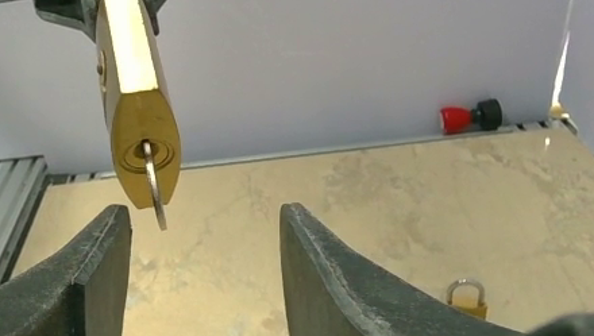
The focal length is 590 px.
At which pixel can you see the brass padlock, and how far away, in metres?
(134, 89), 0.130 metres

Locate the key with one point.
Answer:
[158, 211]

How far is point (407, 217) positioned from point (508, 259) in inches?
4.45

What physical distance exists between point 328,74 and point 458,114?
19.0 centimetres

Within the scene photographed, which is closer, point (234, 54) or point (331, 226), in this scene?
point (331, 226)

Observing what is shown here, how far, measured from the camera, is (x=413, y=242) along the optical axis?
65.7 centimetres

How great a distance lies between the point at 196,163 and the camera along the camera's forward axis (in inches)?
32.68

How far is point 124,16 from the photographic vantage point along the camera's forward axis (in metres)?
0.147

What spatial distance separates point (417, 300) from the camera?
8.9cm

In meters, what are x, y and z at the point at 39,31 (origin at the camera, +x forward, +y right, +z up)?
(0.730, -0.340, 0.180)

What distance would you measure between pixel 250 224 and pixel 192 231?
6.9 cm

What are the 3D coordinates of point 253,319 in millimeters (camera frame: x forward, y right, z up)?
(577, -45, -148)

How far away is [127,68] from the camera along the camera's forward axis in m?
0.135

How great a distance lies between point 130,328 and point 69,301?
53.0cm

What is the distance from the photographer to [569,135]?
80.7 centimetres

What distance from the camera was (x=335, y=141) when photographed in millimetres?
876

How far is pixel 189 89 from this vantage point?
802 millimetres

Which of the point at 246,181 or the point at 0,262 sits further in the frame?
the point at 246,181

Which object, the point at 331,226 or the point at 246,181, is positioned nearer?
the point at 331,226
